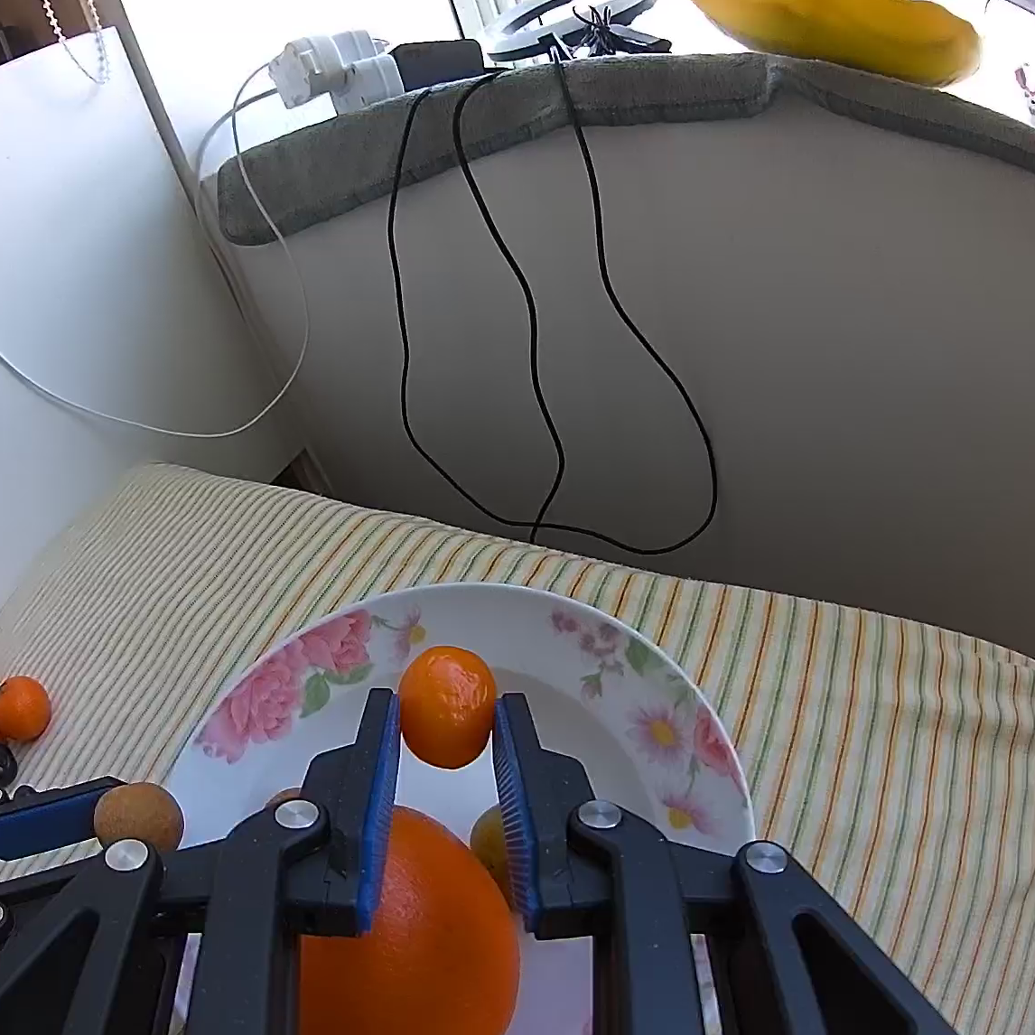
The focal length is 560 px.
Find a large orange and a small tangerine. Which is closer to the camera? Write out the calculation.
Large orange: at (411, 956), depth ≈ 8.7 cm
Small tangerine: at (448, 705), depth ≈ 12.1 cm
Depths: 8.7 < 12.1
Closer to the camera: large orange
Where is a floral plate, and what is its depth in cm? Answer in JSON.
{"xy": [708, 721], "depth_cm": 13.2}
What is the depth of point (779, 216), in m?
0.195
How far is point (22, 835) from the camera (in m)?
0.116
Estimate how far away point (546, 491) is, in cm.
41.8
